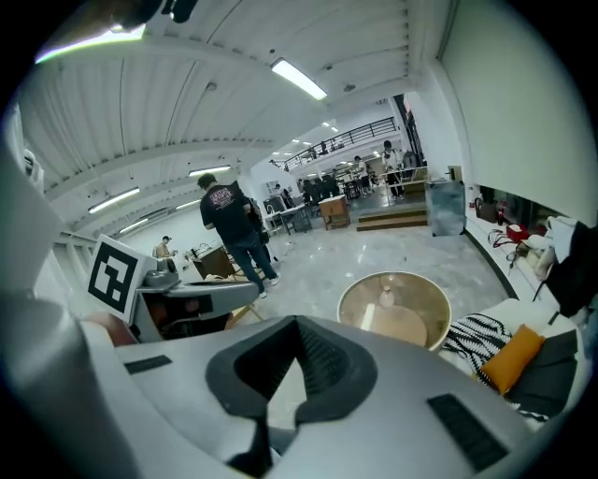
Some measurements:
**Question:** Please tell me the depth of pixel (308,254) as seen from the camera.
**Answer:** The depth is 263.9cm.

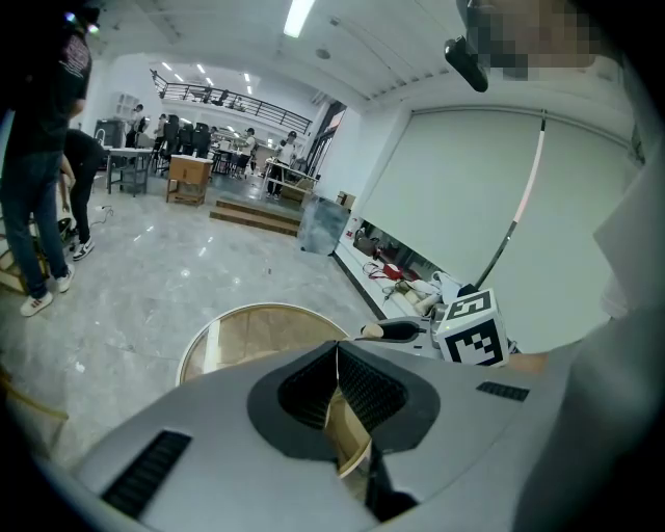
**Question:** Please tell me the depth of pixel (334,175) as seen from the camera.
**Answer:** The depth is 285.8cm.

